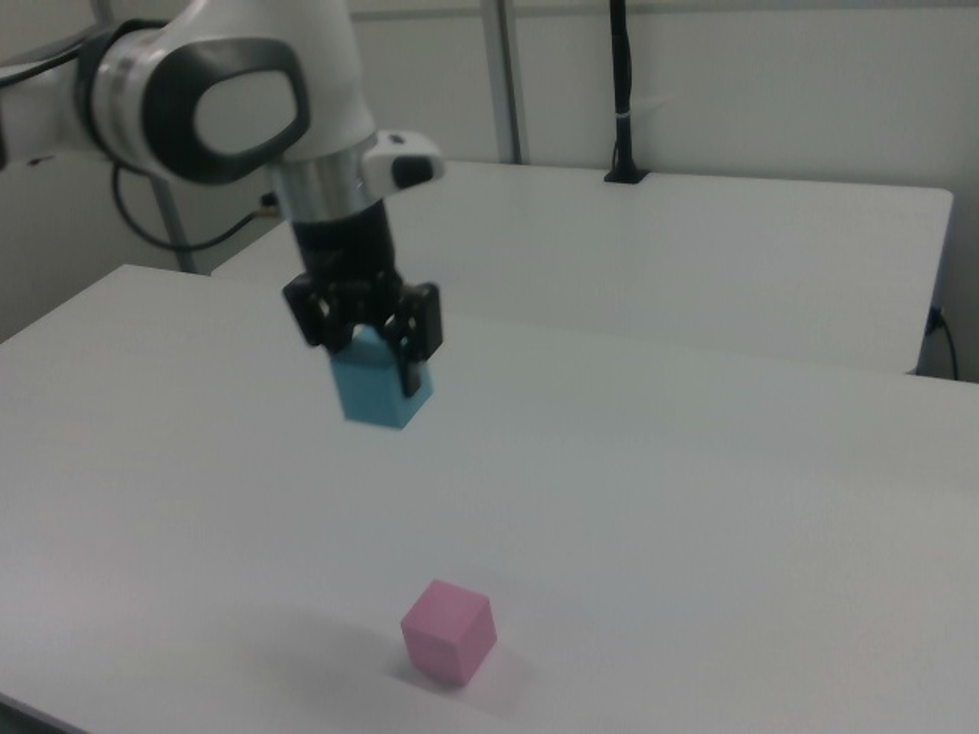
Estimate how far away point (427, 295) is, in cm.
72.8
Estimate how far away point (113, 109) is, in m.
0.588
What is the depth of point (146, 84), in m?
0.563
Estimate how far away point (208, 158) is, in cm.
58.3
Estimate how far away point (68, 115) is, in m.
0.632
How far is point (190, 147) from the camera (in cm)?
57.5
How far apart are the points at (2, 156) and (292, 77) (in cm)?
19.8
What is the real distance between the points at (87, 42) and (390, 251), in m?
0.256
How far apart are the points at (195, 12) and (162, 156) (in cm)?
9.6
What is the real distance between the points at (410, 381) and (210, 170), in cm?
25.8
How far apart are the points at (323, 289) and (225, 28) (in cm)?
23.2
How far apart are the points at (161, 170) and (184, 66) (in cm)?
6.8
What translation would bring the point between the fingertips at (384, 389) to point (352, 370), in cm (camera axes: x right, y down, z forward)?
-2.9, -1.6, 0.5
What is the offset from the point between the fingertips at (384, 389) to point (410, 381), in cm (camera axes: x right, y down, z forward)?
2.5, -0.7, -3.1
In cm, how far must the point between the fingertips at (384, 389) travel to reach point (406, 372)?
4.7
